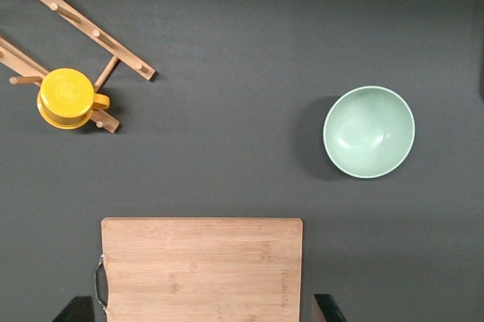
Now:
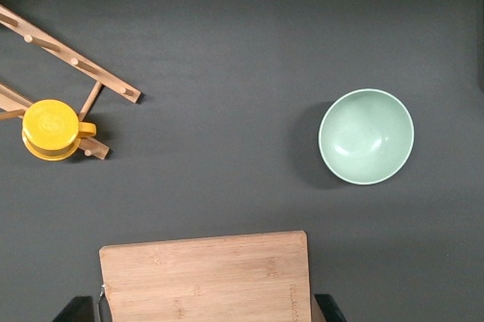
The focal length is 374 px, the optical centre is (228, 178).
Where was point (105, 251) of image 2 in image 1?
[107, 222]
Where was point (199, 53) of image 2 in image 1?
[215, 37]
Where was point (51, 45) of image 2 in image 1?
[73, 16]
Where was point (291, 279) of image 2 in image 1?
[284, 264]
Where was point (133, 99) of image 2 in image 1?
[147, 76]
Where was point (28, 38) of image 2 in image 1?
[53, 6]
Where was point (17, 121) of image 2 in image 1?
[33, 87]
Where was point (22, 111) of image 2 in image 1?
[39, 78]
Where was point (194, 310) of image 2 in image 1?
[188, 287]
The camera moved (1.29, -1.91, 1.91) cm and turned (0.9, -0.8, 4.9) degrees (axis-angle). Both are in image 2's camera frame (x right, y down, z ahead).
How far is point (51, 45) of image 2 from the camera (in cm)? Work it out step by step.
In image 1: (73, 16)
Lens distortion: small
Corrected for the turn = (73, 16) rotated by (-0.9, 0.8, -4.9) degrees = (67, 37)
Shift in x = 67 - 51 = 16 px
Pixels from centre = 67 - 228 = -161 px
Depth = (focal length * move right - pixels from centre * move ahead) / shift = (374 * 1.29 - (-161) * 1.91) / 16 = (482.46 - (-307.51)) / 16 = 789.97 / 16 = 49.4 cm
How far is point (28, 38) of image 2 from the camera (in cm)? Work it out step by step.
In image 1: (53, 6)
Lens distortion: small
Corrected for the turn = (53, 6) rotated by (-0.9, 0.8, -4.9) degrees = (47, 29)
Shift in x = 47 - 28 = 19 px
Pixels from centre = 47 - 228 = -181 px
Depth = (focal length * move right - pixels from centre * move ahead) / shift = (374 * 1.29 - (-181) * 1.91) / 19 = (482.46 - (-345.71)) / 19 = 828.17 / 19 = 43.6 cm
